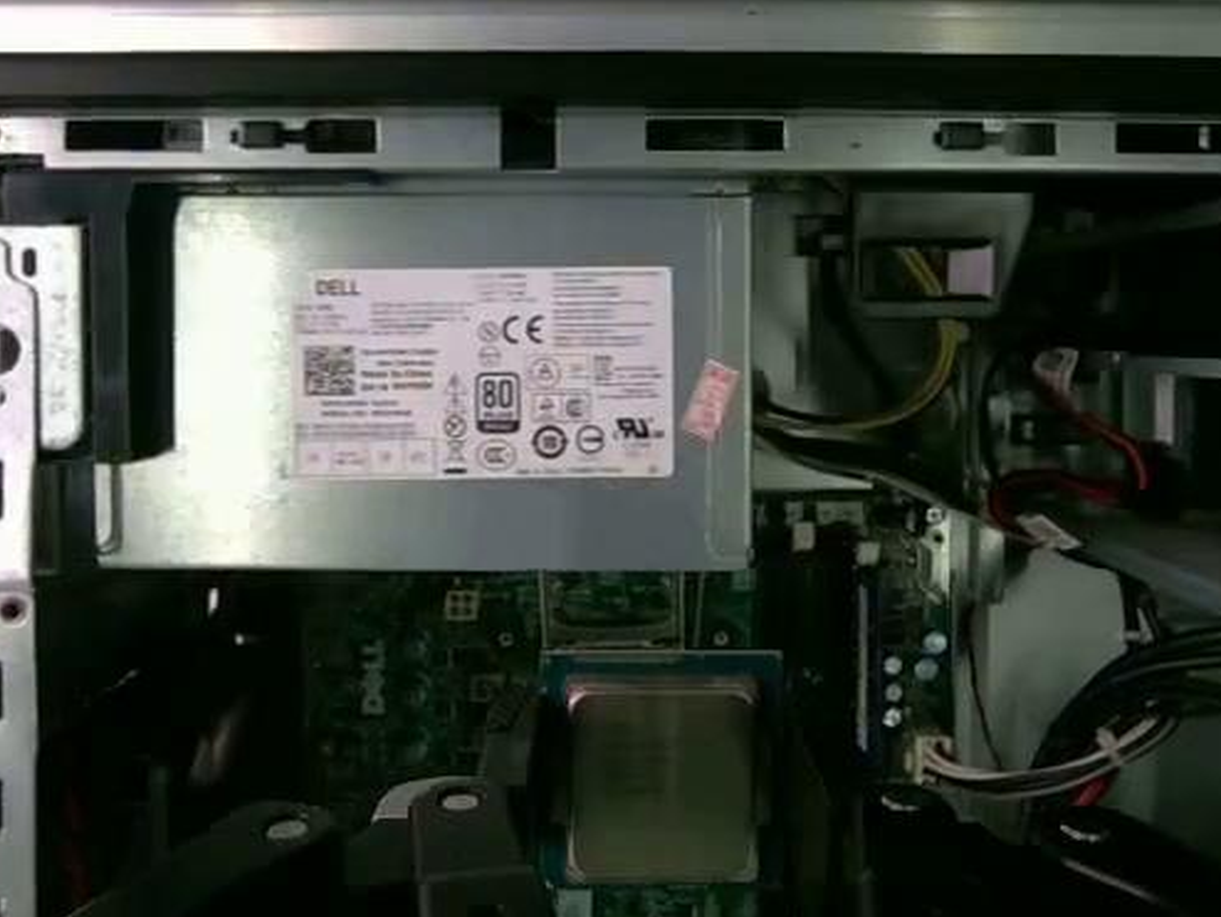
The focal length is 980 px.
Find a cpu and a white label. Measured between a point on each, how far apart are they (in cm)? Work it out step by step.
Cpu: at (661, 779), depth ≈ 14.8 cm
White label: at (463, 376), depth ≈ 19.8 cm
Difference across the image ≈ 7.0 cm
Depth difference = 19.8 - 14.8 = 5.0 cm
Distance = √(difference across the image² + depth difference²) = √(7.0² + 5.0²) = 8.6 cm
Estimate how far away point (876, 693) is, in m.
0.318
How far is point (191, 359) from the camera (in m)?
0.197
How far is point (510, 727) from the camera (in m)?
0.136
